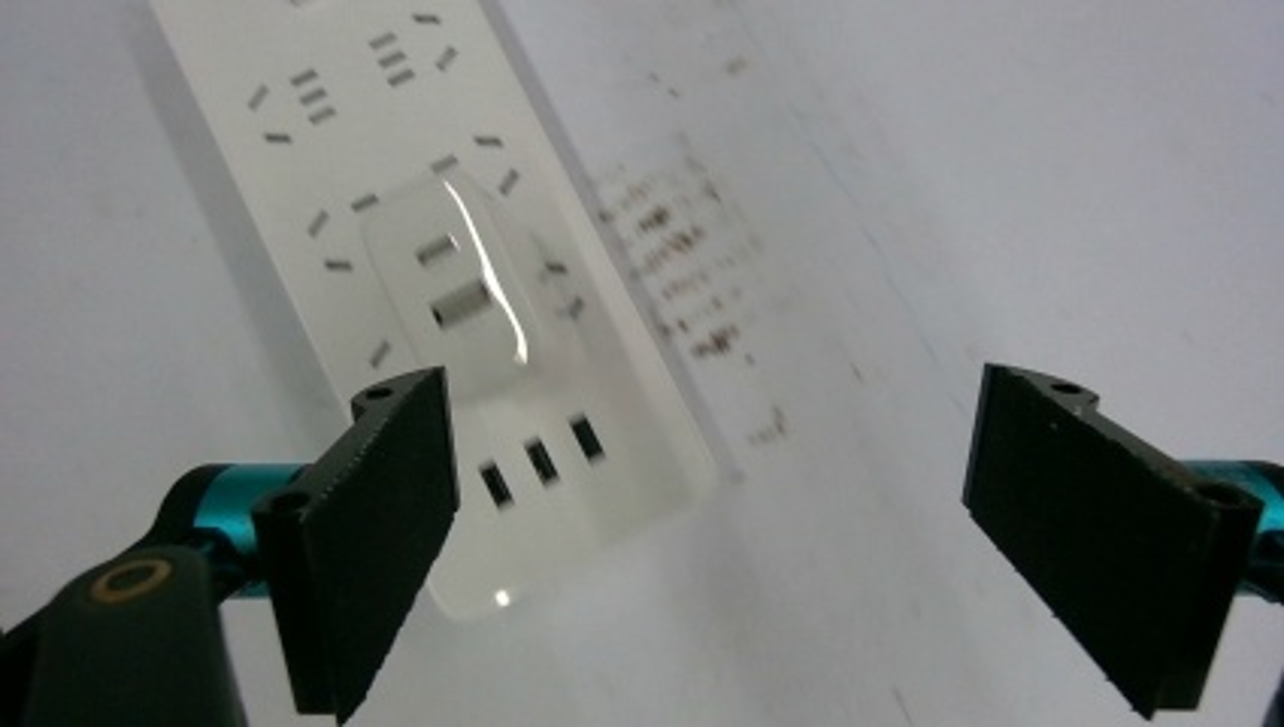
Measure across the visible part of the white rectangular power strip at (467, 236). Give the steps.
Actual span ~ 8.4 cm
Edge pixels: (302, 316), (572, 186)
Span in pixels = sqrt((572 - 302)**2 + (316 - 186)**2) = 300 px
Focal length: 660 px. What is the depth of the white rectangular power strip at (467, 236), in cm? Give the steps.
Depth = focal length * actual span / span in pixels = 660 * 8.4 / 300 = 18.5 cm
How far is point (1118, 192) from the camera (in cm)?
22.1
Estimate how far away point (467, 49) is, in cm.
19.1
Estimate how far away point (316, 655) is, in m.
0.066
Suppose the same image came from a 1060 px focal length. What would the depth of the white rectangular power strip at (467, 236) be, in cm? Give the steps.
Depth = focal length * actual span / span in pixels = 1060 * 8.4 / 300 = 29.7 cm
